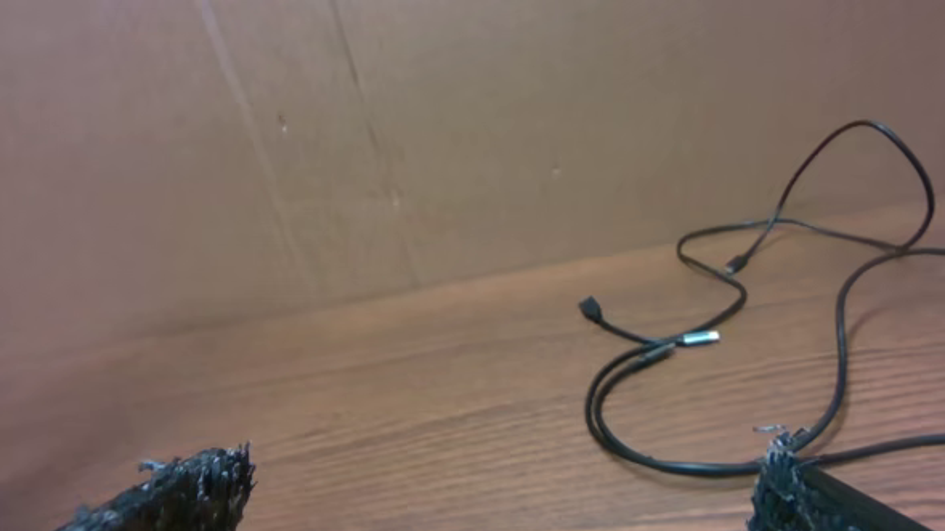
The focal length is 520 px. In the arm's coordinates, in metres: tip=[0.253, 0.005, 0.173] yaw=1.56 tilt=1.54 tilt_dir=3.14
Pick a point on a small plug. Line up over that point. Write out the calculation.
Small plug: pixel (591, 307)
Spot straight below the gripper: below the picture
Error right in the picture ≈ 0.041 m
Error up in the picture ≈ 0.369 m
Picture right, in the arm's axes = (cos(yaw), sin(yaw)) = (cos(1.56), sin(1.56)) = (0.011, 1.000)
Picture up, in the arm's axes = (-sin(yaw), cos(yaw)) = (-1.000, 0.011)
Move = error right × picture right + error up × picture up = 0.041 × (0.011, 1.000) + 0.369 × (-1.000, 0.011) = (-0.369, 0.045) m
Target = tip + move = (0.253, 0.005) + (-0.369, 0.045) = (-0.116, 0.050) m
Distance to move = √((-0.369)² + 0.045²) = 0.372 m
Lined up before moving (within 0.02 m)? 0.372 ≥ 0.02, so no
